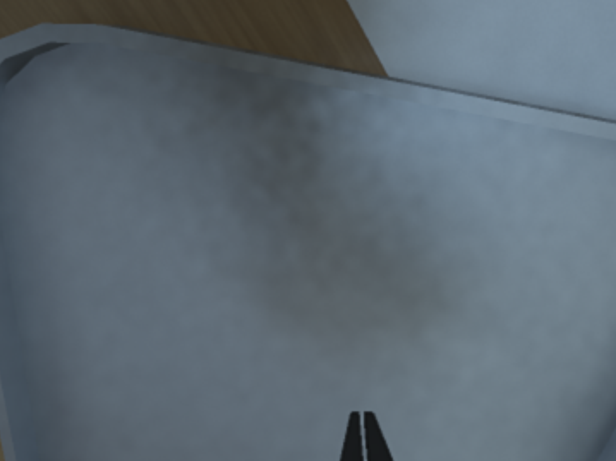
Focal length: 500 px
Question: What distance is the tray @ <301, 300> from the camera at? Give it in cm. Leave out the unit.
Answer: 17.4

Question: Point <208, 77> vs point <193, 419>: is the first one nearer the camera? True or false?
Answer: true

Question: Estimate how far point <193, 419> lies from the tray @ <301, 300> in the physical scene. Give it in cm. Leave out the unit.
Answer: 7.1

Question: distance point <90, 297> and point <519, 31>
Give it in cm. Leave out the unit.
Answer: 16.1

Question: Estimate the true distance between point <208, 77> and point <510, 233>. Give it in cm. Leave out the unit.
Answer: 10.5

Question: Looking at this photo, what's the depth of point <90, 297>? Give it in cm. Leave out the unit.
Answer: 17.8

Question: How much distance separates the camera from point <510, 233>? Give it in cm. Leave out the unit.
Answer: 16.1

